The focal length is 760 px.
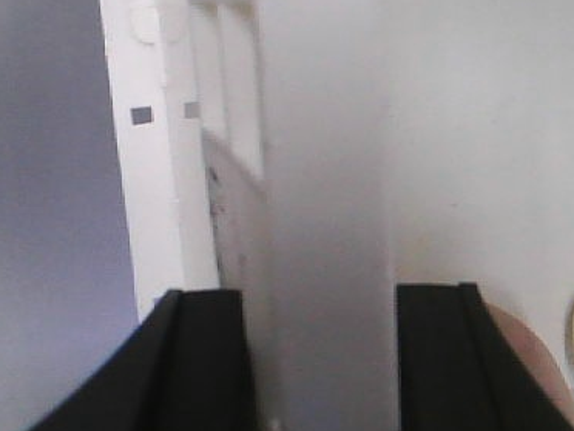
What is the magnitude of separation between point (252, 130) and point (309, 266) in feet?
0.081

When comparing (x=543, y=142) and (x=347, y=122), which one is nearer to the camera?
(x=347, y=122)

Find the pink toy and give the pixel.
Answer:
(534,348)

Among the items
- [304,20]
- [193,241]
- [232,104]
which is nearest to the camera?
[304,20]

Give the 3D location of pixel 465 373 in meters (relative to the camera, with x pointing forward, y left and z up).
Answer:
(0.087, -0.020, -0.018)

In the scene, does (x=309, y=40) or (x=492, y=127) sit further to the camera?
(x=492, y=127)

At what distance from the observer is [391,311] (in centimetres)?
7.9

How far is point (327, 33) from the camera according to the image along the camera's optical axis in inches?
2.84

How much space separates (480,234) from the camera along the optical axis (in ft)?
1.164

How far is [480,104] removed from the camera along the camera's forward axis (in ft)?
1.119

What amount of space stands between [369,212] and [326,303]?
0.035ft

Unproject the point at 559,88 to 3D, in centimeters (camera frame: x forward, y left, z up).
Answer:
(34.7, -12.7, 5.9)

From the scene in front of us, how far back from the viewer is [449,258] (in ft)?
1.170

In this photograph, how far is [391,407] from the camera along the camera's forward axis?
0.084 metres

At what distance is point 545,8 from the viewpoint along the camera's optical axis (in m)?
0.333

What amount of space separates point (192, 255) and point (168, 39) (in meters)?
0.079

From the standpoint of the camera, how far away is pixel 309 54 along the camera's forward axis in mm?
72
